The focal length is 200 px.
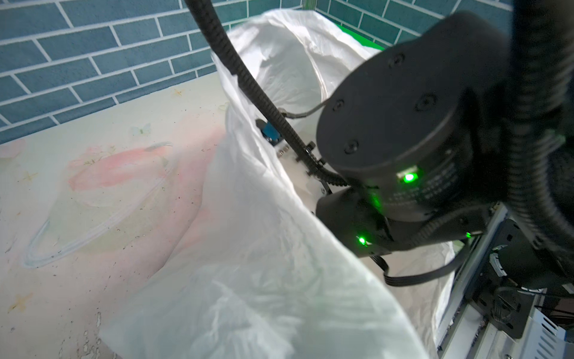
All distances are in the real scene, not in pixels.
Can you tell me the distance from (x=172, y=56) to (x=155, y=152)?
0.898 feet

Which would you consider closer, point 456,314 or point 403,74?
point 403,74

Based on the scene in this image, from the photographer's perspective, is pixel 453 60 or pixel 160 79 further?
pixel 160 79

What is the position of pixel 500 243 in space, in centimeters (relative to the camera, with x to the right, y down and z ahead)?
(36.7, 7.2, 33.4)

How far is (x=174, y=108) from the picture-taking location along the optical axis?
487 millimetres

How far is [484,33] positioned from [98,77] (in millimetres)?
639

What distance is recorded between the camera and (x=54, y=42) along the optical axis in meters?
0.375

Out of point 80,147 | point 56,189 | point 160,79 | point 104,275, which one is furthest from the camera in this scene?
point 160,79

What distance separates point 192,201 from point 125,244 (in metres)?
0.114

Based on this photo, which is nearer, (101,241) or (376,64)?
(376,64)

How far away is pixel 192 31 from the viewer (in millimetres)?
513

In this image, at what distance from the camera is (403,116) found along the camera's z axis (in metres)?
0.068

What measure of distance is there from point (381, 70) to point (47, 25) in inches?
22.88

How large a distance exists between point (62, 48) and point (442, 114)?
24.28 inches

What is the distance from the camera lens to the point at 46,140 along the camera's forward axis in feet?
1.339

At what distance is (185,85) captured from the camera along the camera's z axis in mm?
540

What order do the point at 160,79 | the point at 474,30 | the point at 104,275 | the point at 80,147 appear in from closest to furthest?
1. the point at 474,30
2. the point at 104,275
3. the point at 80,147
4. the point at 160,79

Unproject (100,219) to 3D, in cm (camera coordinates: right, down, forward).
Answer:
(-29.5, 3.5, 33.1)

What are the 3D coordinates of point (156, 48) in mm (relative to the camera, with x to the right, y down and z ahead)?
(-296, -333, 485)

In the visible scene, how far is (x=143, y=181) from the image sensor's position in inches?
14.74

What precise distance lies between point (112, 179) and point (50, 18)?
28.1cm

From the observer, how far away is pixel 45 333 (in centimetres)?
24.9

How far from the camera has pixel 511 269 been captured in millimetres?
310
